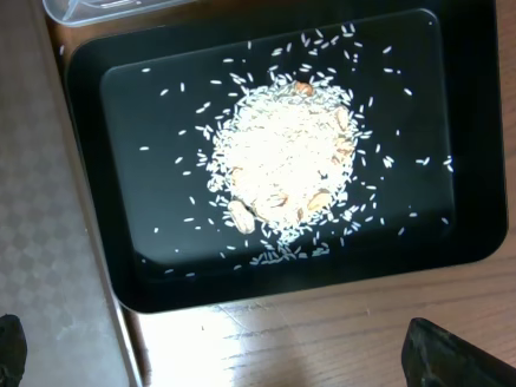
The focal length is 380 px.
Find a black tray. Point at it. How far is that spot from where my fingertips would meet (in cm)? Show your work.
Where the fingertips would meet: at (208, 351), depth ≈ 9.5 cm
Black tray: at (439, 33), depth ≈ 26.9 cm
Ahead = object depth - fingertip depth = 26.9 - 9.5 = 17.4 cm
Right of the fingertips ≈ 16.4 cm
Down from the fingertips ≈ -16.0 cm
Straight-line distance = √(ahead² + right² + down²) = √(17.4² + 16.4² + (-16.0)²) = 28.8 cm
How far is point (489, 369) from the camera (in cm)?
6.8
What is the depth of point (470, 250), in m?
0.270
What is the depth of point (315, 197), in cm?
28.8
